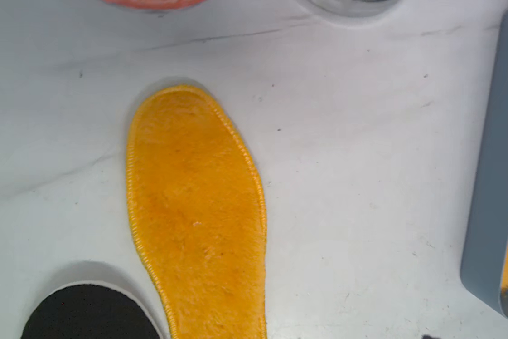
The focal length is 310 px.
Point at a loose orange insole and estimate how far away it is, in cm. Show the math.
Location: (197, 236)
Edge pixels: (149, 275), (264, 262)
Span in the image = √((264 - 149)² + (275 - 262)²) = 116 px
Real span ≈ 7.0 cm
Distance from the camera = focal length · real span / span in the image = 310 · 7.0 / 116 = 18.7 cm
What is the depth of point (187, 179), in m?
0.184
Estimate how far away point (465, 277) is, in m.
0.275
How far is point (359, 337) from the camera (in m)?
0.249
